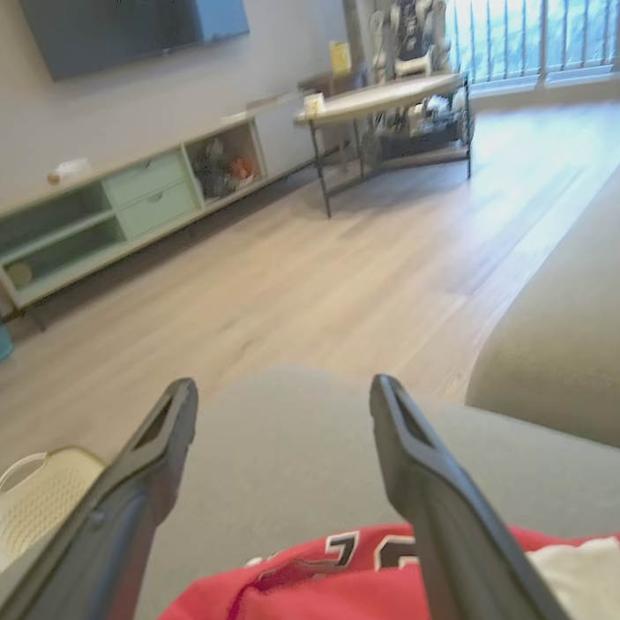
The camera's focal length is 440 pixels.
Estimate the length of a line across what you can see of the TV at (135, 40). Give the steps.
True size ≈ 86.6 cm
Endpoints: (36, 40), (224, 40)
Size in pixels = 224 - 36 = 188 px
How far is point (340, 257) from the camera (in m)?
1.58
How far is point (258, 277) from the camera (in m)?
1.65
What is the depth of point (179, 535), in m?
0.38
